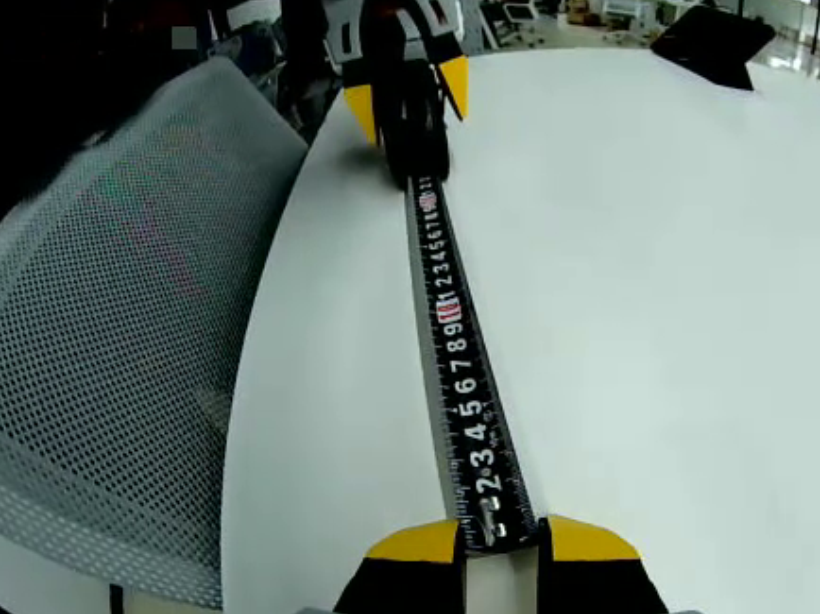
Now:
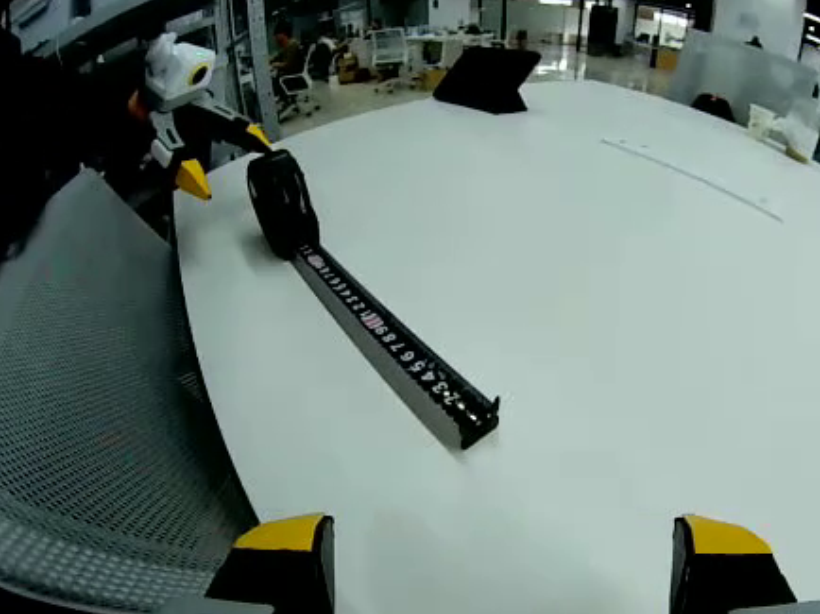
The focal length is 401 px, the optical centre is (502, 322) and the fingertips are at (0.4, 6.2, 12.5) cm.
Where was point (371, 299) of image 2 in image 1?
[461, 275]
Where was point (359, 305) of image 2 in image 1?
[446, 279]
